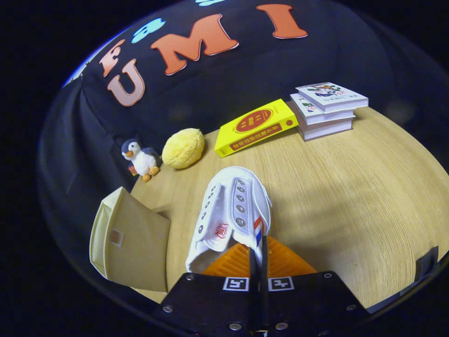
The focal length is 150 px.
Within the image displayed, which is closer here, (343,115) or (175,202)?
(343,115)

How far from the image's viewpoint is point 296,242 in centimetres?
20.5

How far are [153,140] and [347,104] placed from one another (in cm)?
102.3

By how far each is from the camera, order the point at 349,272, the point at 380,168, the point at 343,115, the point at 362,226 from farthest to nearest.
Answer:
the point at 343,115, the point at 380,168, the point at 362,226, the point at 349,272

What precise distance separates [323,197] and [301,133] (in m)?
0.222

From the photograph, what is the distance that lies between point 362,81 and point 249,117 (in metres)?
0.590

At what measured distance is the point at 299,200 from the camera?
0.256 meters

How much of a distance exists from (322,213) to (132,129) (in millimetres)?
1129

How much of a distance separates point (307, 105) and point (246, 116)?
0.223 metres

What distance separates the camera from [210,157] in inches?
20.04

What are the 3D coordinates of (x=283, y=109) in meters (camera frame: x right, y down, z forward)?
(0.170, -0.208, 0.410)

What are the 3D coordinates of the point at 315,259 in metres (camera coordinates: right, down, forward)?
(0.133, 0.165, 0.168)

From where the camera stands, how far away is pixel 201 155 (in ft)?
1.770

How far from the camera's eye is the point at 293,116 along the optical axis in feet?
1.189

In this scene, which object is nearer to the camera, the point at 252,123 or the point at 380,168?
the point at 380,168

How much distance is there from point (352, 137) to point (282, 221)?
30.4 centimetres

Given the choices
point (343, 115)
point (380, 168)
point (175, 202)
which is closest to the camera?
point (380, 168)

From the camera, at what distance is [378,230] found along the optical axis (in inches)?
5.13

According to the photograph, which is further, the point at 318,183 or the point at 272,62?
the point at 272,62

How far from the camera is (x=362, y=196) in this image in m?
0.187

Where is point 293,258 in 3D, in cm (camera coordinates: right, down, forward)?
(4.8, 7.9, 8.9)

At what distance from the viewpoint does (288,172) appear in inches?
12.30

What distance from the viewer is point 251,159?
40.4 cm
